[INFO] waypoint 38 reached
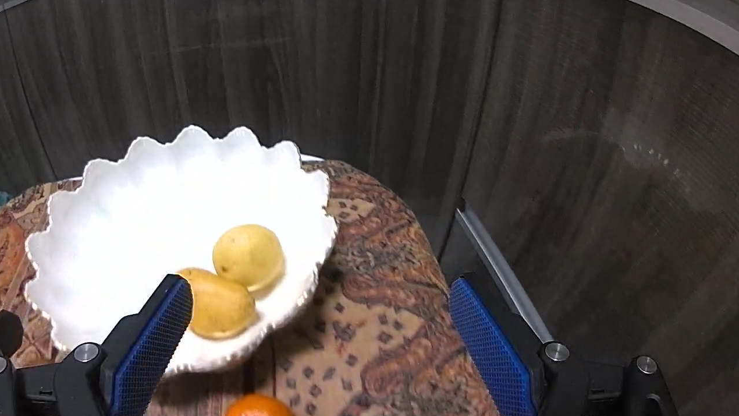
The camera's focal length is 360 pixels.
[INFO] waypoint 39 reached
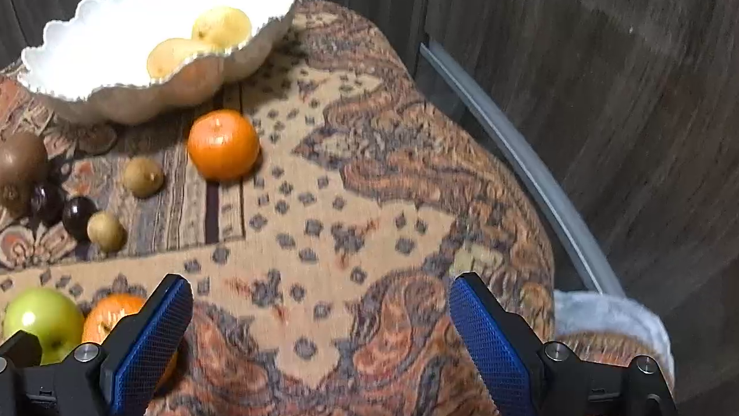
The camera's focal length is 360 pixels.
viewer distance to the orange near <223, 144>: 0.208 m.
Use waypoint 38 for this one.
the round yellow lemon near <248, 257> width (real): 0.059 m.
